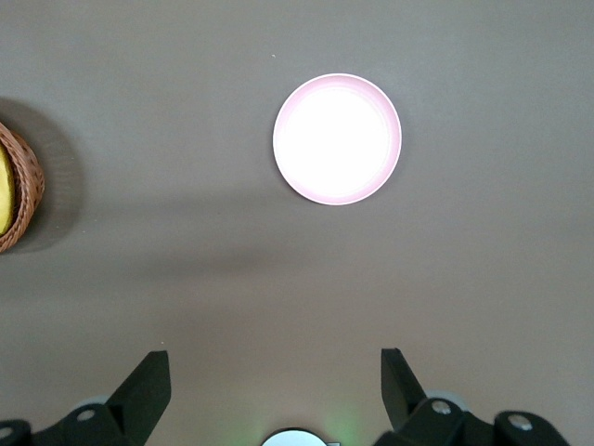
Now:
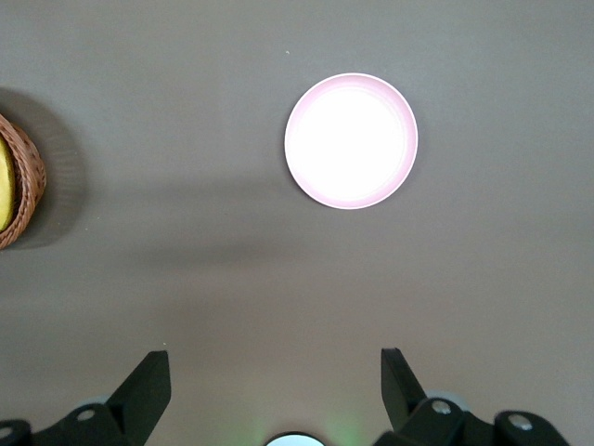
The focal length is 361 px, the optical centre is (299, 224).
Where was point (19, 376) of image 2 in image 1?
[21, 379]
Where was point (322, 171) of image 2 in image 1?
[311, 169]
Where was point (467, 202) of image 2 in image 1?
[453, 195]
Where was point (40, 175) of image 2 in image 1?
[38, 180]
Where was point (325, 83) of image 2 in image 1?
[310, 83]
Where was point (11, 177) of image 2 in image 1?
[10, 182]
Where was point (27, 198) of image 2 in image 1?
[26, 202]
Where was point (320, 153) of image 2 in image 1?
[308, 152]
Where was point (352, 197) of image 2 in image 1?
[340, 193]
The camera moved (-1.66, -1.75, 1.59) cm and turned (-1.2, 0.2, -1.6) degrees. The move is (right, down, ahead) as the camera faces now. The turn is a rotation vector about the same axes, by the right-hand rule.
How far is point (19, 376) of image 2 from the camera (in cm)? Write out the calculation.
In image 1: (21, 379)
Lens distortion: small
Without the rotation = (21, 379) rotated by (1.2, -0.2, 1.6) degrees = (17, 363)
Disparity in y = 363 - 376 = -13 px
Pixels from centre = 363 - 224 = 139 px
Depth = (focal length * move down - pixels from centre * move ahead) / disparity = (361 * (-1.75) - 139 * 1.59) / (-13) = (-631.75 - 221.01) / (-13) = -852.76 / (-13) = 65.6 cm
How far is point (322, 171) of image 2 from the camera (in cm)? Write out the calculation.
In image 1: (311, 169)
Lens distortion: small
Without the rotation = (311, 169) rotated by (1.2, -0.2, 1.6) degrees = (311, 162)
Disparity in x = 311 - 322 = -11 px
Pixels from centre = 311 - 299 = 12 px
Depth = (focal length * move right - pixels from centre * move ahead) / disparity = (361 * (-1.66) - 12 * 1.59) / (-11) = (-599.26 - 19.08) / (-11) = -618.34 / (-11) = 56.2 cm
